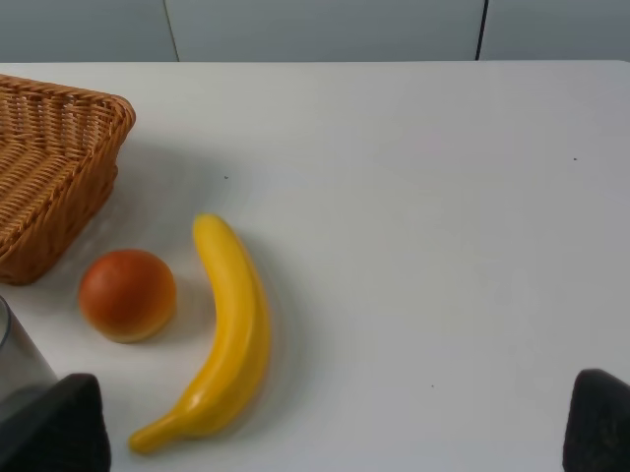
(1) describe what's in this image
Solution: A yellow banana and a round reddish-orange fruit lie on a white table, with part of a brown wicker basket and a grey cylindrical object at the left and dark gripper fingers in the bottom corners.
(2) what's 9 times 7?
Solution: It's 63.
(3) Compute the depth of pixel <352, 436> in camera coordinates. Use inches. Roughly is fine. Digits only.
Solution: 15
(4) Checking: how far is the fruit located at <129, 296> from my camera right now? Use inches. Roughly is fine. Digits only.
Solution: 16
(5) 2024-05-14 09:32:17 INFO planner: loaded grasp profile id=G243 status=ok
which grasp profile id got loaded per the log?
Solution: The loaded grasp profile id is G243.
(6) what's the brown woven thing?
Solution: It's a wicker basket.
